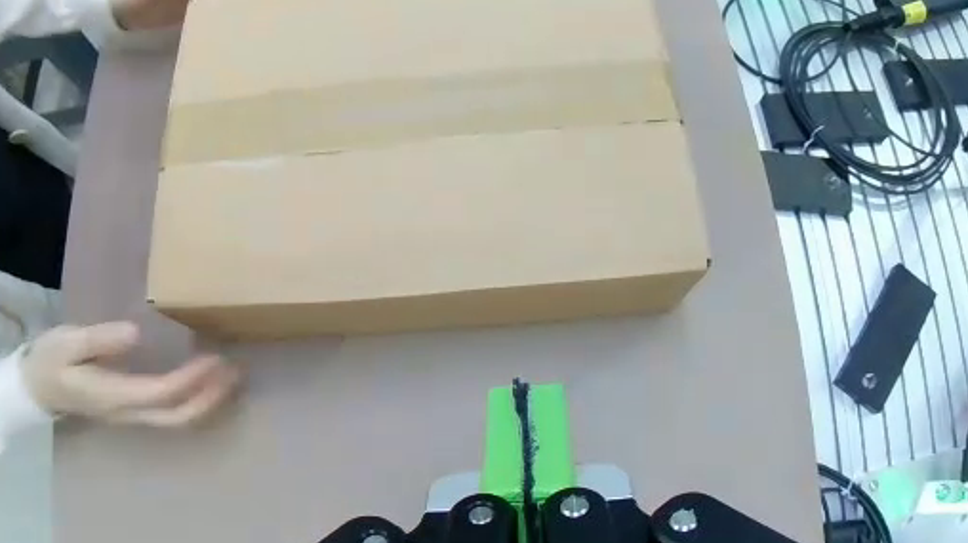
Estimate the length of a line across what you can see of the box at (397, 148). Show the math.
True size ≈ 34.5 cm
Edge pixels: (162, 167), (681, 127)
Size in the image = √((681 - 162)² + (167 - 127)²) = 521 px
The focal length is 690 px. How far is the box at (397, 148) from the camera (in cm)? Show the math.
Depth = focal length × true size / size in the image = 690 × 34.5 / 521 = 45.7 cm
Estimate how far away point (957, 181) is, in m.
0.659
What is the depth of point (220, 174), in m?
0.433
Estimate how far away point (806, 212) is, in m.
0.657
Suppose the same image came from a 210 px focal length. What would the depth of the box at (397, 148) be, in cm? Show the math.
Depth = focal length × true size / size in the image = 210 × 34.5 / 521 = 13.9 cm
